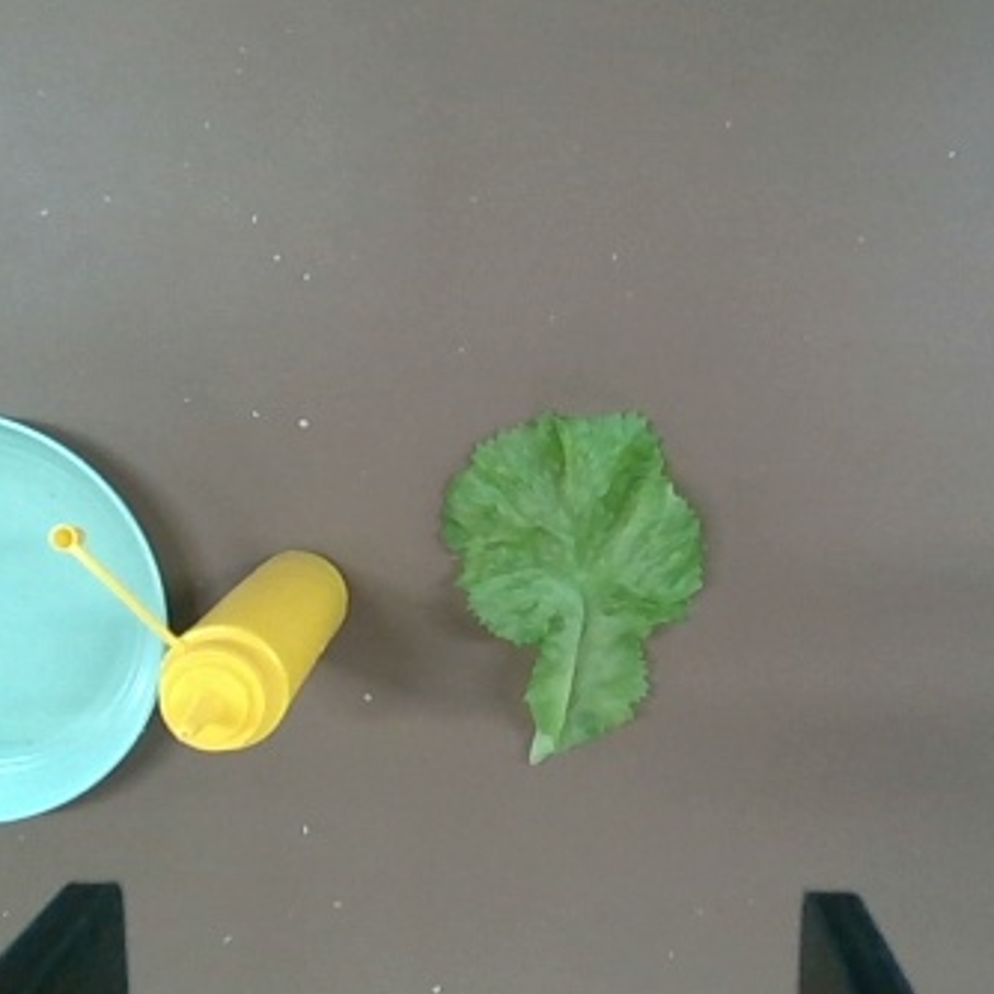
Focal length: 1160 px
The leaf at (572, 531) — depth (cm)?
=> 53.8
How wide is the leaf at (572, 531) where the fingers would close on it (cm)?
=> 11.1
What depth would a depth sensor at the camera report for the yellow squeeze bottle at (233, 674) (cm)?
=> 40.4
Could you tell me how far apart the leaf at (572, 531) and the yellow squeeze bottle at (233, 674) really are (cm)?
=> 18.7
